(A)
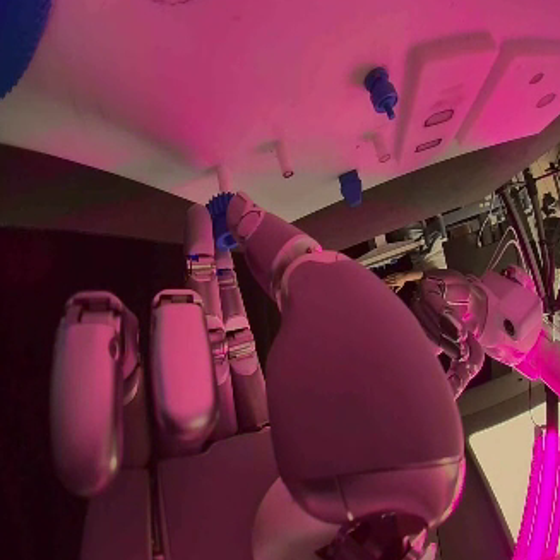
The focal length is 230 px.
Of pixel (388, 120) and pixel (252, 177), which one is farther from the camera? Pixel (252, 177)
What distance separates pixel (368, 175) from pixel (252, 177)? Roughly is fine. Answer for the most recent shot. Around 13 cm
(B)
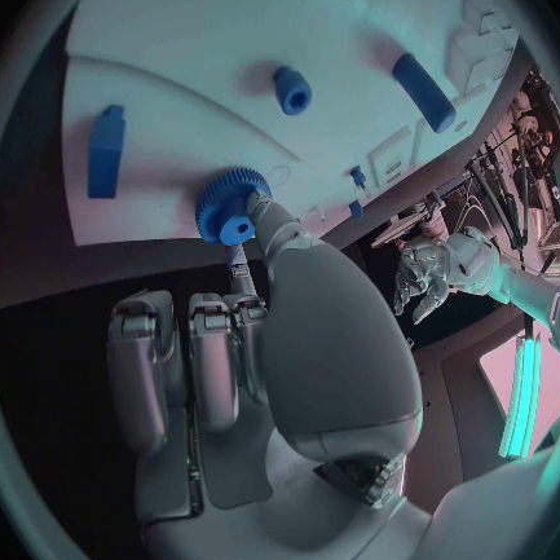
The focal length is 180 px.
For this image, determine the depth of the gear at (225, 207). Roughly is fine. Around 12 cm
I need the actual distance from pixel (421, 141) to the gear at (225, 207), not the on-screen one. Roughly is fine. Around 24 cm
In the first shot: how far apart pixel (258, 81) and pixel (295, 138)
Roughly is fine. Around 5 cm
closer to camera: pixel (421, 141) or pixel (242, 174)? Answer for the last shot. Pixel (242, 174)
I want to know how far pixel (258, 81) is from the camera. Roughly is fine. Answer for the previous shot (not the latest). Around 9 cm
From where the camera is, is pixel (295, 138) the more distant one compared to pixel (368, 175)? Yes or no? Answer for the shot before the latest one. No
